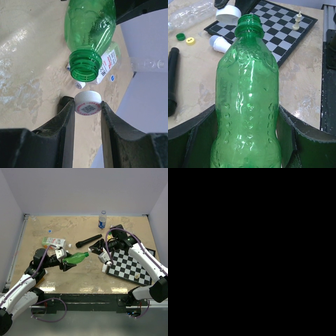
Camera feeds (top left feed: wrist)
The white cap at pixel (x=86, y=103) has a width of 25 millimeters.
